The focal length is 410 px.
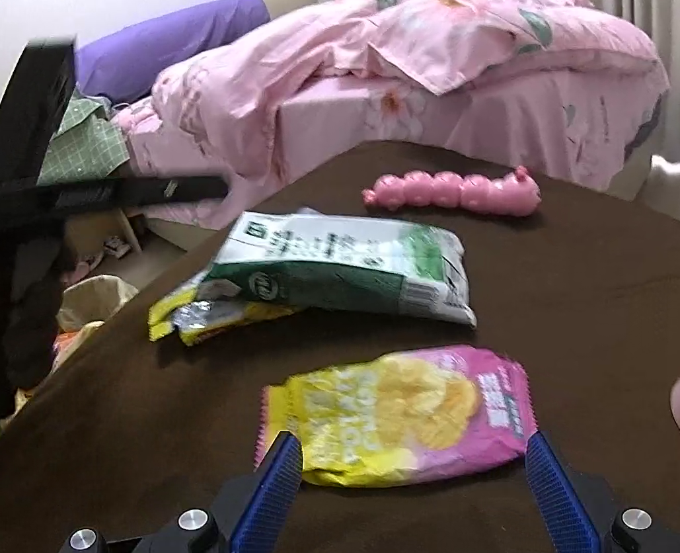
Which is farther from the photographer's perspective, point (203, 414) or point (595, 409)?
point (203, 414)

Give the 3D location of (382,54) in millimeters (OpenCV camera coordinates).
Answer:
(40, -272, 445)

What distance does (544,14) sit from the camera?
0.408 metres

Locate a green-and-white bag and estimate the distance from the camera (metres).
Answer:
[346,268], 0.225 metres

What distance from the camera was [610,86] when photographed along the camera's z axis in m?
0.563

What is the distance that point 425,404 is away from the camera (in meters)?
0.172

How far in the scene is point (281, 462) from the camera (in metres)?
0.099

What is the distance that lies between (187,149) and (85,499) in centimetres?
99.6

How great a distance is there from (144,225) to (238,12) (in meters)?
1.277

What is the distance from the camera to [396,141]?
0.470 meters

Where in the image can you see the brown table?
(644, 261)

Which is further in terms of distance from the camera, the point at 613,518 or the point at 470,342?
the point at 470,342

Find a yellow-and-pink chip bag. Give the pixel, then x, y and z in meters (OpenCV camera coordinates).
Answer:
[406,413], at (0.028, 0.060, 0.171)

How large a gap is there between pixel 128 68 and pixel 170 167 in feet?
3.163

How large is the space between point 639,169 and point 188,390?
1.520m

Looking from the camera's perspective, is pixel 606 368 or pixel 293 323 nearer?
pixel 606 368

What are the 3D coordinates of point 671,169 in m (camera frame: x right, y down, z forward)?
(1.535, -0.596, 1.443)

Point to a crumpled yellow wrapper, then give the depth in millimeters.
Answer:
[194,314], 248 millimeters

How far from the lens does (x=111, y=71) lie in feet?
5.196

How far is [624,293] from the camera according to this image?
0.223m

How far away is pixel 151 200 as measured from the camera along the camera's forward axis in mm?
194
